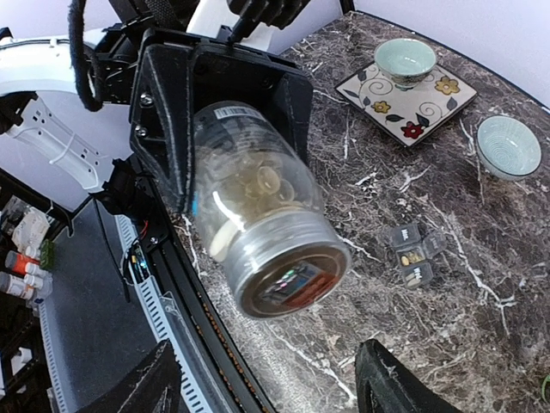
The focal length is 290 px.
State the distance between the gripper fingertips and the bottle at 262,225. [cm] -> 4.7 cm
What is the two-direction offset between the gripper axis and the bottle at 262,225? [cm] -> 0.2 cm to the left / 4.6 cm up
